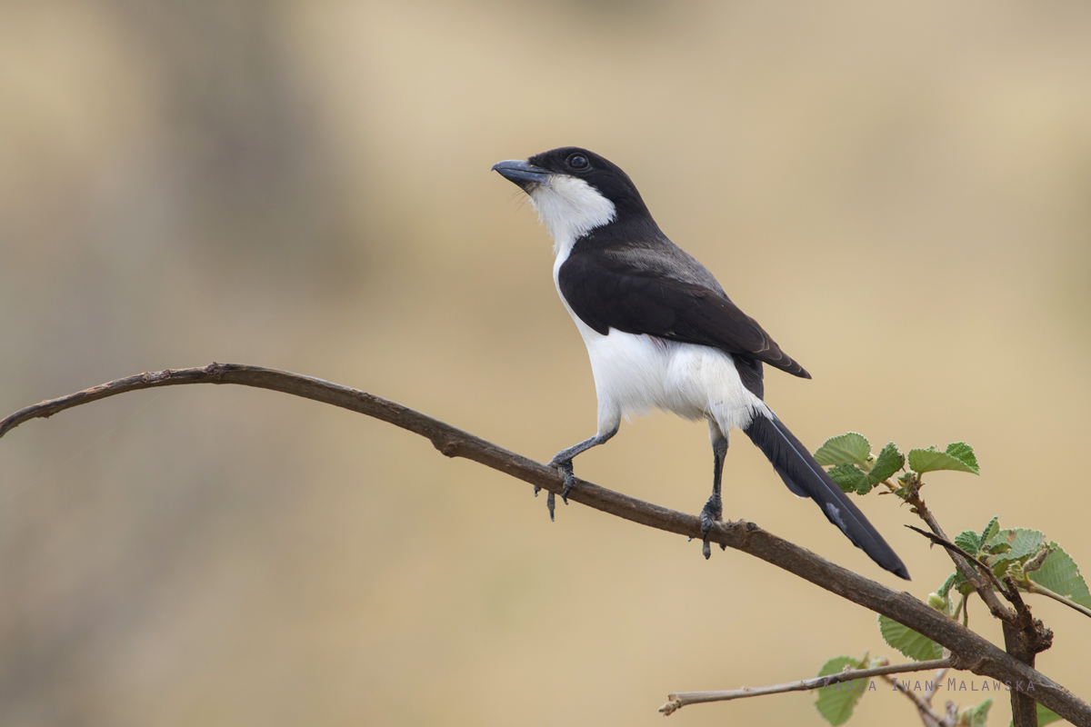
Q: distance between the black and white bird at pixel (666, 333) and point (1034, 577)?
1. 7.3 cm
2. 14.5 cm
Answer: 2.
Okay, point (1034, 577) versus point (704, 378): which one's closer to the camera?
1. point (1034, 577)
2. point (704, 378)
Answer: 1.
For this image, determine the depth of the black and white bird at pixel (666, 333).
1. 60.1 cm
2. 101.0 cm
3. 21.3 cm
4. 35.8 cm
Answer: 4.
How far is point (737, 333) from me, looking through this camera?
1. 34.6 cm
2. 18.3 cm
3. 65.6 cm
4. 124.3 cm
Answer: 1.
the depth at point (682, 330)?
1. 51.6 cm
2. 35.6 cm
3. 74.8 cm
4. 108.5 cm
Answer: 2.
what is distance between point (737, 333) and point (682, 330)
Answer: 2.0 cm
